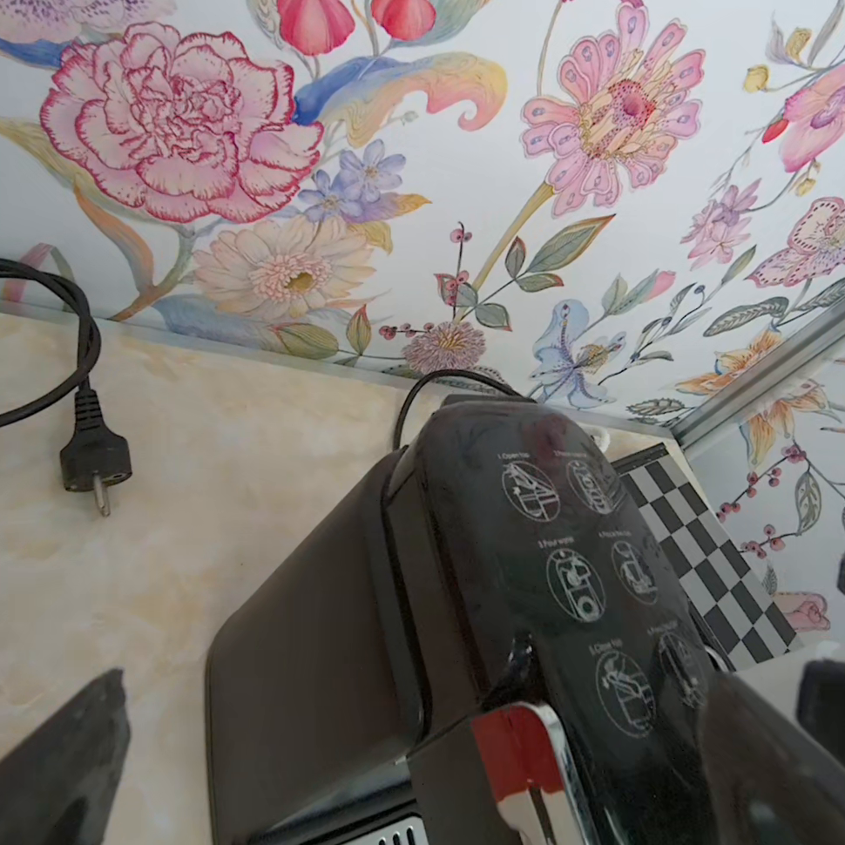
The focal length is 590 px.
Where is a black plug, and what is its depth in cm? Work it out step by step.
Pixel: (98, 451)
Edges: (68, 442), (130, 459)
Size in the image = sqrt((130 - 68)^2 + (459 - 442)^2) = 64 px
Physical size ≈ 3.6 cm
Distance from the camera = focal length * physical size / size in the image = 590 * 3.6 / 64 = 33.2 cm
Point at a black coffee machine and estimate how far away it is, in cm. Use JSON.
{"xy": [457, 672], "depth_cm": 17.9}
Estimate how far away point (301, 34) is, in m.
0.341
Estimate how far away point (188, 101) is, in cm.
35.3
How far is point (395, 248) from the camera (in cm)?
48.1
